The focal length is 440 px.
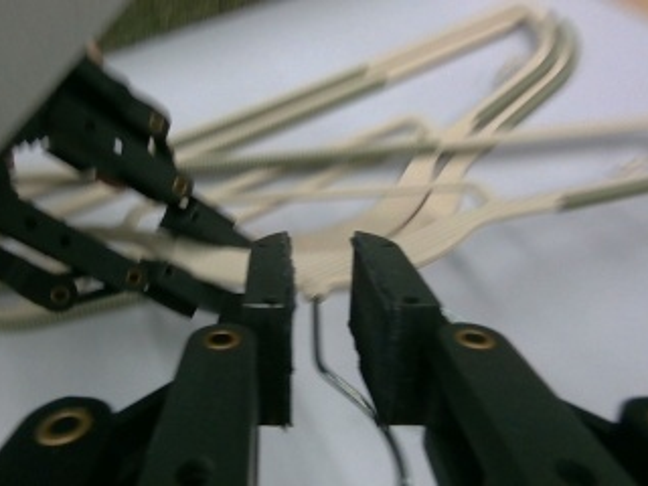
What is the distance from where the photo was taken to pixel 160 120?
0.15 meters

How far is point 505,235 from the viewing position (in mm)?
225

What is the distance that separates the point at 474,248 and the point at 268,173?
0.377ft

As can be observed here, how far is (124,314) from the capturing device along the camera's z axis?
0.641 feet

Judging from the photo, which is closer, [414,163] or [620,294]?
[620,294]

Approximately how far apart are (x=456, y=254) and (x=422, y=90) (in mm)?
123

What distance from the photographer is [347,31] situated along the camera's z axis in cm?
32.2

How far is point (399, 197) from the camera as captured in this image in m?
0.24

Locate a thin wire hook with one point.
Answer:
[341, 385]

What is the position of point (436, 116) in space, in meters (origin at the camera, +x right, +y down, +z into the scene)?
(0.067, -0.076, 0.272)

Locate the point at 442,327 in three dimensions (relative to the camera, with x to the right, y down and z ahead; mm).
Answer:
(20, 14, 76)

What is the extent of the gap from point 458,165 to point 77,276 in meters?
0.20

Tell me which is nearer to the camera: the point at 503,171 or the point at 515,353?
the point at 515,353

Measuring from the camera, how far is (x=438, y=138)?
259 millimetres

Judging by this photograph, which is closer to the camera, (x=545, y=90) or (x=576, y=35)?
(x=545, y=90)

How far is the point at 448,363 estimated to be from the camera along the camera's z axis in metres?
0.07

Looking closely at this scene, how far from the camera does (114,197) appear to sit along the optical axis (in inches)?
9.20
